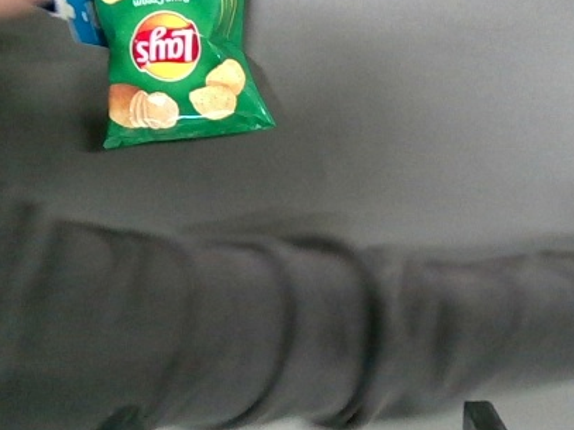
I want to know how far the point at column 105, row 28 is from the camera. Tell me briefly.
The camera is 47.6 cm from the point at column 105, row 28.
Compute the depth of the point at column 395, row 137 in camera coordinates. Tell me briefly.
Depth: 50.9 cm.
Which object, the point at column 402, row 237 or the point at column 267, row 389, has more distance to the camera? Tell me briefly.
The point at column 402, row 237 is the farther one.
what is distance of the point at column 192, row 55 to the camera
Tell me briefly.
It's 46.8 cm away.
Depth to the point at column 432, row 199, please. Tell me briefly.
51.6 cm from the camera.
Guess how far the point at column 507, row 81 is from the lens. Tell me briefly.
It's 49.1 cm away.
